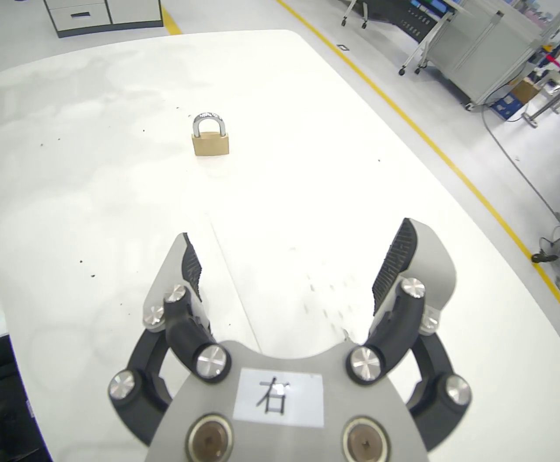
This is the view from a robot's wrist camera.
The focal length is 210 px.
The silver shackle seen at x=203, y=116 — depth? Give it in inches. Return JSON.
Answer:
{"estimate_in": 9.4}
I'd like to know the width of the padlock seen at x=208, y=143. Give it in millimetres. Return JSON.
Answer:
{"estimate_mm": 42}
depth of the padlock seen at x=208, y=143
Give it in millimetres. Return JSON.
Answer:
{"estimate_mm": 266}
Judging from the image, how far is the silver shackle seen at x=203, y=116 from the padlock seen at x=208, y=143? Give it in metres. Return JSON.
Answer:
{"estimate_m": 0.035}
